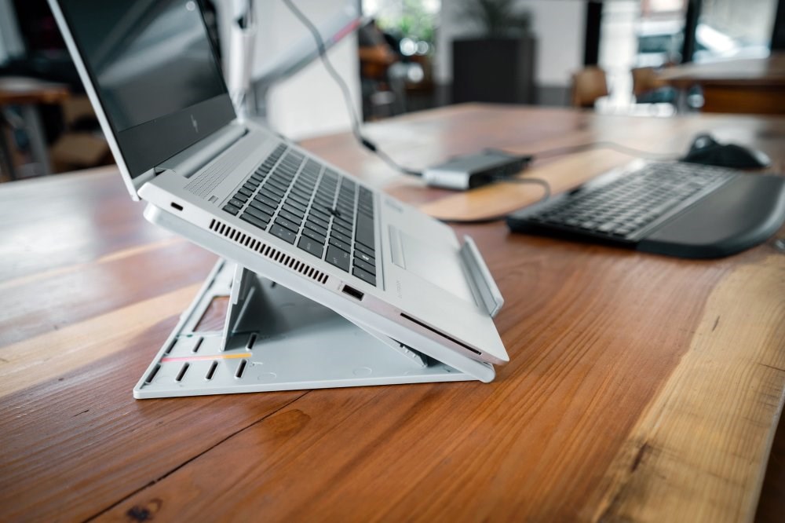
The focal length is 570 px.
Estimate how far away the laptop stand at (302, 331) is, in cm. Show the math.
Edge pixels: (132, 395), (471, 375)
Physical span ≈ 23.6 cm
Span in the image = sqrt((471 - 132)^2 + (395 - 375)^2) = 340 px
Distance from the camera = focal length * physical span / span in the image = 570 * 23.6 / 340 = 39.6 cm
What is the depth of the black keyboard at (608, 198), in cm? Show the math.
Edge pixels: (507, 223), (736, 173)
Physical span ≈ 29.7 cm
Span in the image = sqrt((736 - 507)^2 + (223 - 173)^2) = 234 px
Distance from the camera = focal length * physical span / span in the image = 570 * 29.7 / 234 = 72.3 cm
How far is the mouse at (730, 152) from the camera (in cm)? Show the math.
Edge pixels: (688, 148), (770, 160)
Physical span ≈ 14.3 cm
Span in the image = sqrt((770 - 688)^2 + (160 - 148)^2) = 83 px
Distance from the camera = focal length * physical span / span in the image = 570 * 14.3 / 83 = 98.2 cm
